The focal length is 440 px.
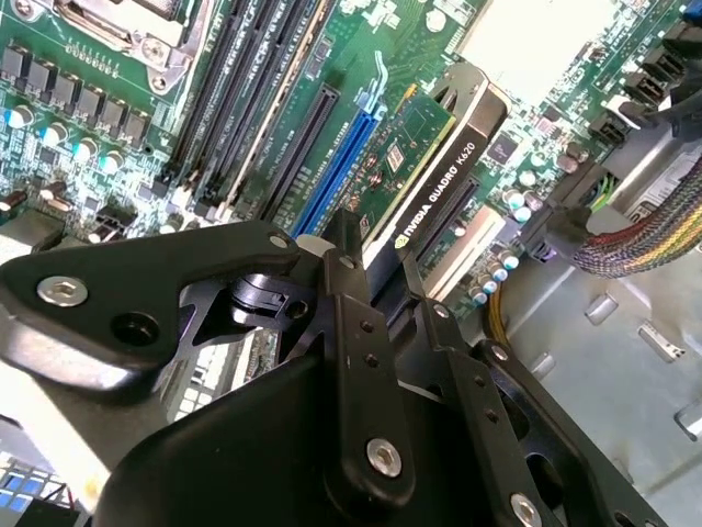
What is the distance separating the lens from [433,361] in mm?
102

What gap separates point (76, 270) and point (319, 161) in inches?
6.12

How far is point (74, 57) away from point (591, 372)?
0.853 ft

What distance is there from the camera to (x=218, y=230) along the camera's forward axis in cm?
10.1

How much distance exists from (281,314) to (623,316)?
0.493ft

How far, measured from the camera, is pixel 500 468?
0.071m

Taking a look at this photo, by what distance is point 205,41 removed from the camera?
0.602ft

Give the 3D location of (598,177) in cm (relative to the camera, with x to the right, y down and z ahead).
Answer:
(11.4, -3.9, 19.8)

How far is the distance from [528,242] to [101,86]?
21.7cm

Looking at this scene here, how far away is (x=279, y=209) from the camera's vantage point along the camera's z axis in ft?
0.731

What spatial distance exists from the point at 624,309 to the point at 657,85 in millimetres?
102

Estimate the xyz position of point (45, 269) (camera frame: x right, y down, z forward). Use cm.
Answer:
(-4.7, 0.1, 6.6)

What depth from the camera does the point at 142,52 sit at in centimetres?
18.1

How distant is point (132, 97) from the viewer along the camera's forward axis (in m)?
0.194

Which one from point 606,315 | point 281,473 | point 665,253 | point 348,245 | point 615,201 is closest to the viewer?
point 281,473

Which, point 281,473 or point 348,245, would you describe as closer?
point 281,473

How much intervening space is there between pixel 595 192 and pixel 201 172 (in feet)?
0.604

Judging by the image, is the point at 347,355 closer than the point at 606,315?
Yes

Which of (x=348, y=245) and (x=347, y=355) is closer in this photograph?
(x=347, y=355)

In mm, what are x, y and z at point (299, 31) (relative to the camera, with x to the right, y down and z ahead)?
(-21, -99, 184)

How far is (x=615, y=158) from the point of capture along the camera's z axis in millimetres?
212

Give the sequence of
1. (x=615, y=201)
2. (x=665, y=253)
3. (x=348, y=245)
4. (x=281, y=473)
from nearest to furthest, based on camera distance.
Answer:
(x=281, y=473)
(x=348, y=245)
(x=665, y=253)
(x=615, y=201)

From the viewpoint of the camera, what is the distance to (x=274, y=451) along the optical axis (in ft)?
0.208
